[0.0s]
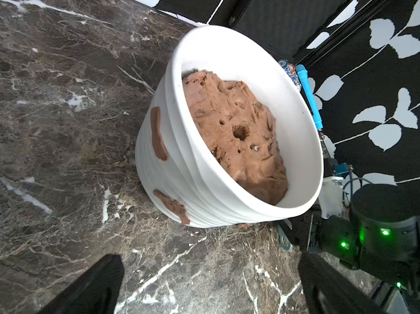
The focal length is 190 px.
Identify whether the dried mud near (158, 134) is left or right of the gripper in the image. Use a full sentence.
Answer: In this image, the dried mud near (158, 134) sits on the gripper's left.
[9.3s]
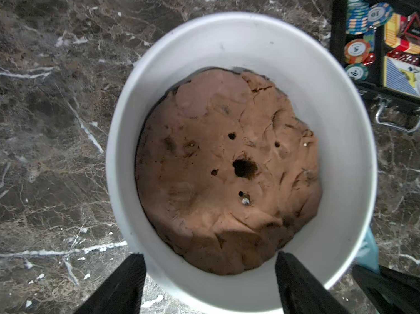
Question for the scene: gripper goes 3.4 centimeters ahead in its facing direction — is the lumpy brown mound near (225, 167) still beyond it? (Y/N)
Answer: Y
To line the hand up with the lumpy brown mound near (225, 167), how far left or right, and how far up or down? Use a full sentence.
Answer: Getting the TCP in line with the lumpy brown mound near (225, 167) takes 1.3 centimeters right and 0.5 centimeters up.
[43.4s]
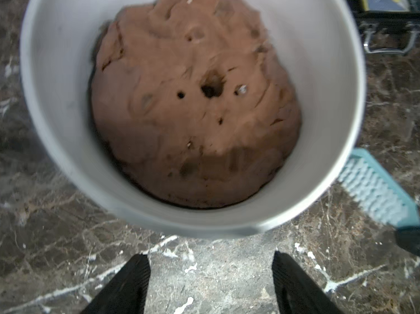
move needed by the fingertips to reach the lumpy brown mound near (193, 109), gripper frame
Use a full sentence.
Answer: My fingers reach the lumpy brown mound near (193, 109) once I move 1.3 centimeters left, 5.4 centimeters up and 7.8 centimeters forward.
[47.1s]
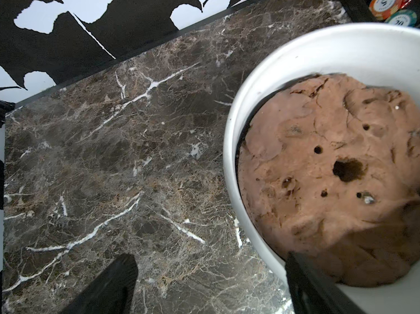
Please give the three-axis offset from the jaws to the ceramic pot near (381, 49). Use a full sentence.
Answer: Your fingertips get to the ceramic pot near (381, 49) if you move the hand 14.2 centimeters right, 9.2 centimeters up and 11.4 centimeters forward.
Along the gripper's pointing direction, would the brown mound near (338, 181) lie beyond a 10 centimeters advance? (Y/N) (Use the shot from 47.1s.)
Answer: N
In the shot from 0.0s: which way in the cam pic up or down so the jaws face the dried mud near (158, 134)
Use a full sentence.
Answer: To point straight at the dried mud near (158, 134), the robot's hand shifts in its camera picture up.
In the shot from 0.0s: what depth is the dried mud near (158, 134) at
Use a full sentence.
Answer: The dried mud near (158, 134) lies at roughly 15.7 centimeters from the camera.
